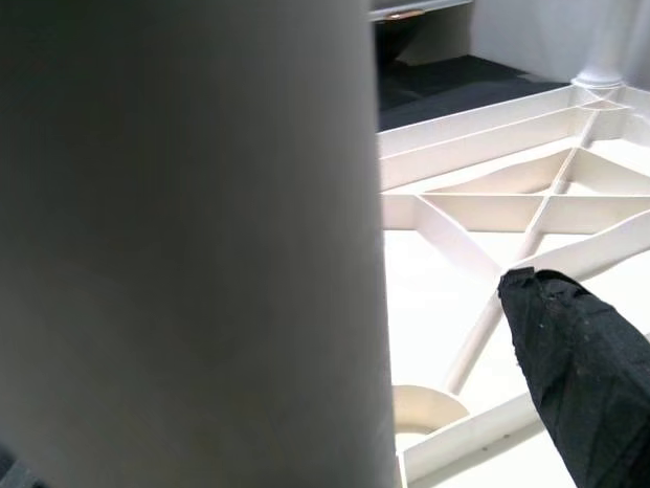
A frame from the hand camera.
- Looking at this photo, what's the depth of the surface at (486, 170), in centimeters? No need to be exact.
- 41cm
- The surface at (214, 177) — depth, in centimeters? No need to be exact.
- 6cm
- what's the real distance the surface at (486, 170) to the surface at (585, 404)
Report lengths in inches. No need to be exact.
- 15in
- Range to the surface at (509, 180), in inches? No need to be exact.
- 14in
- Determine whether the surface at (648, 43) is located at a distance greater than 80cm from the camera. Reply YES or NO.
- NO
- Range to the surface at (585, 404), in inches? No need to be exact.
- 3in
